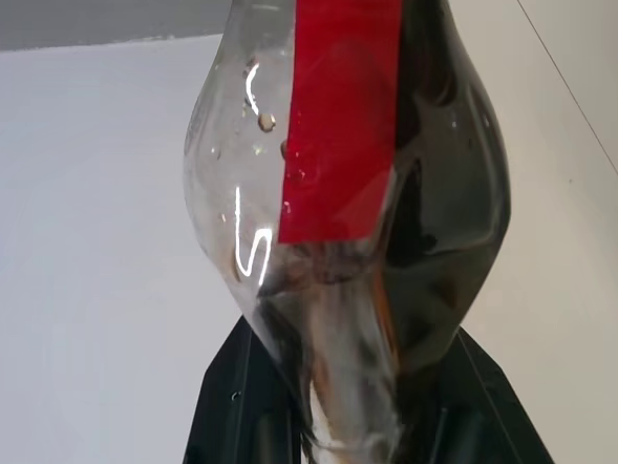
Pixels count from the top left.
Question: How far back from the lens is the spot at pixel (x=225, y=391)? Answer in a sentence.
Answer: The distance from the camera to the spot at pixel (x=225, y=391) is 64 millimeters.

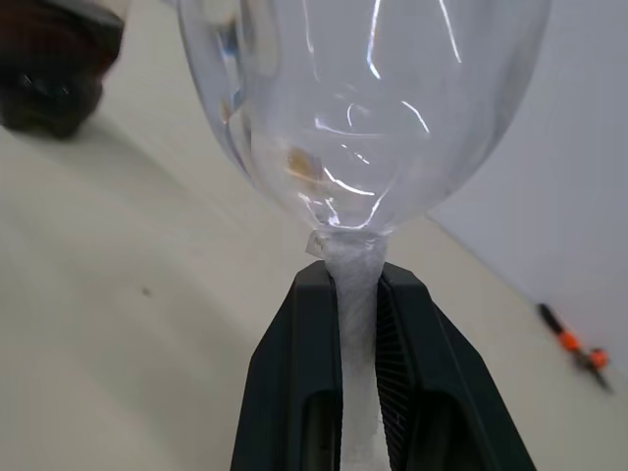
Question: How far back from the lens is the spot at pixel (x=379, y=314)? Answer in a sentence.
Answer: The distance from the camera to the spot at pixel (x=379, y=314) is 82 millimeters.

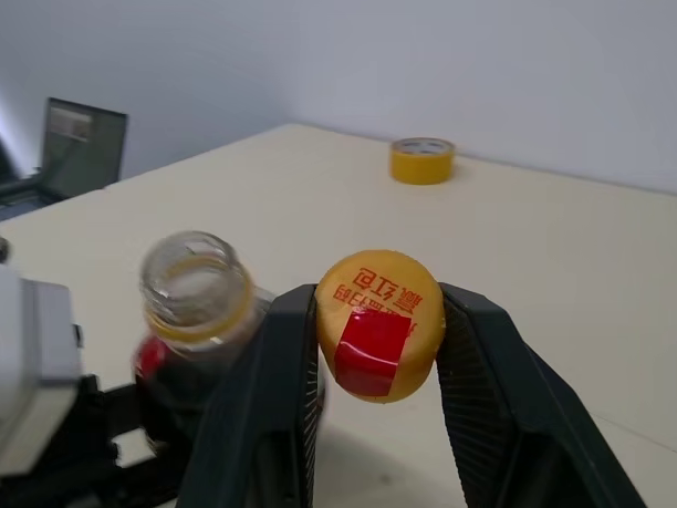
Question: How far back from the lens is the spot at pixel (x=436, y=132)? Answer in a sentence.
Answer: The distance from the camera to the spot at pixel (x=436, y=132) is 651 millimeters.

